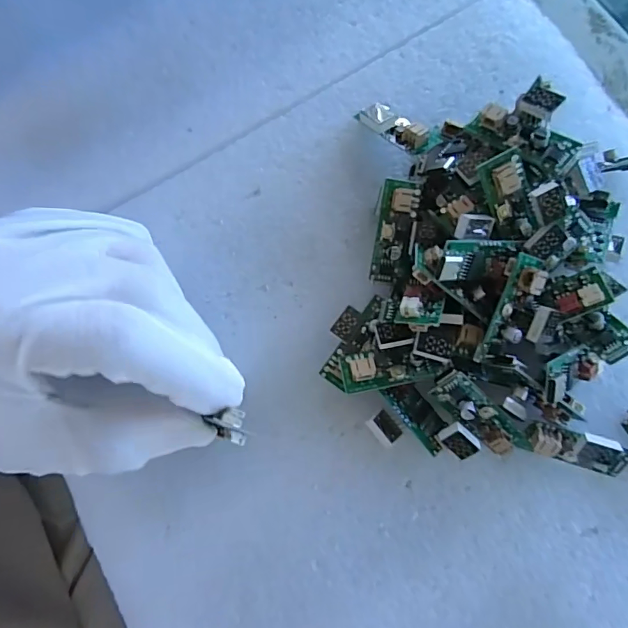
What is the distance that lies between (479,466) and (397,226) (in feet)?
0.308

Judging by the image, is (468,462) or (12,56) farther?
(12,56)

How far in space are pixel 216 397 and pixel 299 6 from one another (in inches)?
7.20

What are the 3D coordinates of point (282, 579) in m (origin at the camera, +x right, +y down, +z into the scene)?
(-0.011, 0.095, 0.172)

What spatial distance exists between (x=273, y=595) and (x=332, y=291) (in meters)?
0.114

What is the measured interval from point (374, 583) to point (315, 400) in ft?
0.220

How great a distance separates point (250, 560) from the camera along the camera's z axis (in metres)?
0.174

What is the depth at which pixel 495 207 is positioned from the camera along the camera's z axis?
15.9 centimetres

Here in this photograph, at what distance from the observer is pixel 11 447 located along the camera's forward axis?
0.509 ft

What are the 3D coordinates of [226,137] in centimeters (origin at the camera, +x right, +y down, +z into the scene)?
(-3.8, -7.7, 20.1)

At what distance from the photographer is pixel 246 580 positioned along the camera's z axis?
0.566 ft

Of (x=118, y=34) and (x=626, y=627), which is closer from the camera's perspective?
(x=626, y=627)

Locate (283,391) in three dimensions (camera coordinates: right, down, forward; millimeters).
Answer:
(-12, 30, 183)

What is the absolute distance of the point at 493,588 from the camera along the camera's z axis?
0.553 feet

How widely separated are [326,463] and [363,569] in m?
0.039

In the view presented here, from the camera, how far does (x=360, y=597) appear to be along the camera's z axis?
170 mm

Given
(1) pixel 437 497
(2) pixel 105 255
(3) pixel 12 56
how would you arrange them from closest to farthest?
(2) pixel 105 255, (1) pixel 437 497, (3) pixel 12 56

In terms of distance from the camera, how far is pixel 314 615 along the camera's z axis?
0.169m

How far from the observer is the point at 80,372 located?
137mm

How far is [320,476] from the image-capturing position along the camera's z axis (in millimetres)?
177

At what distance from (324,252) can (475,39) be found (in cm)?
11.8

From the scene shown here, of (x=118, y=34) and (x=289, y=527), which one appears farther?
(x=118, y=34)

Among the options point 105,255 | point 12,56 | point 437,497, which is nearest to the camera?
point 105,255
